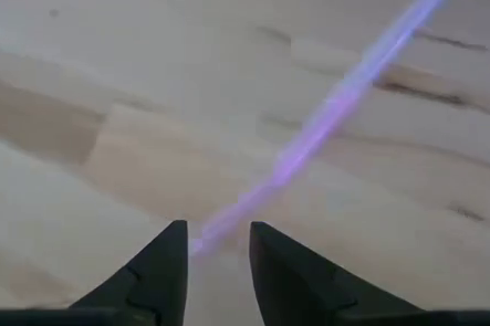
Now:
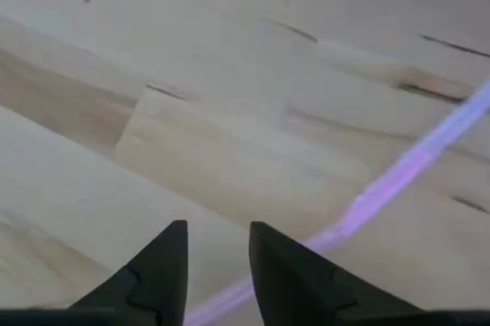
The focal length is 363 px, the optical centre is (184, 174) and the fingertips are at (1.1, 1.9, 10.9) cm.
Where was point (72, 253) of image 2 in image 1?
[41, 276]
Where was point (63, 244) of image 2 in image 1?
[32, 266]
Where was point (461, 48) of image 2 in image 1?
[451, 41]
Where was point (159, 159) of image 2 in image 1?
[128, 175]
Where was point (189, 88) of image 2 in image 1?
[159, 100]
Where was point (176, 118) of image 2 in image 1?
[146, 132]
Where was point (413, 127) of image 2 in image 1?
[398, 130]
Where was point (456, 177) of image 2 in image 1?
[448, 182]
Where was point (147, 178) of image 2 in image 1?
[116, 195]
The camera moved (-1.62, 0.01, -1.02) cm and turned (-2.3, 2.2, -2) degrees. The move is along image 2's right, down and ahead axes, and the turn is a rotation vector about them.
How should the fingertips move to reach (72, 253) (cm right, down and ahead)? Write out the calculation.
Match in image 1: (41, 276)
Lens distortion: small
With the camera's turn undone = (41, 276) rotated by (2.3, -2.2, 2) degrees = (23, 257)
Disparity in x = 23 − 72 = -49 px
Pixels from centre = 23 − 184 = -161 px
Depth = (focal length × move right − pixels from centre × move ahead) ÷ disparity = (363 × (-1.62) − (-161) × (-1.02)) ÷ (-49) = (-588.06 − 164.22) ÷ (-49) = -752.28 ÷ (-49) = 15.4 cm
Right of the camera = (x − centre x) × depth ÷ focal length = (72 − 184) × 15.4 ÷ 363 = -4.8 cm
Down from the camera = (y − centre y) × depth ÷ focal length = (253 − 174) × 15.4 ÷ 363 = 3.4 cm
Offset = (right, down, depth) − fingertips = (-4.8, 3.4, 15.4) − (1.1, 1.9, 10.9) = (-5.9, 1.5, 4.5) cm
Is that point where the fingertips would close? no
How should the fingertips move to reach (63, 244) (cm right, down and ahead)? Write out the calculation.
Match in image 1: (32, 266)
Lens distortion: small
With the camera's turn undone = (32, 266) rotated by (2.3, -2.2, 2) degrees = (14, 246)
Disparity in x = 14 − 63 = -49 px
Pixels from centre = 14 − 184 = -170 px
Depth = (focal length × move right − pixels from centre × move ahead) ÷ disparity = (363 × (-1.62) − (-170) × (-1.02)) ÷ (-49) = (-588.06 − 173.4) ÷ (-49) = -761.46 ÷ (-49) = 15.5 cm
Right of the camera = (x − centre x) × depth ÷ focal length = (63 − 184) × 15.5 ÷ 363 = -5.2 cm
Down from the camera = (y − centre y) × depth ÷ focal length = (244 − 174) × 15.5 ÷ 363 = 3.0 cm
Offset = (right, down, depth) − fingertips = (-5.2, 3.0, 15.5) − (1.1, 1.9, 10.9) = (-6.3, 1.1, 4.6) cm
Is that point where the fingertips would close? no
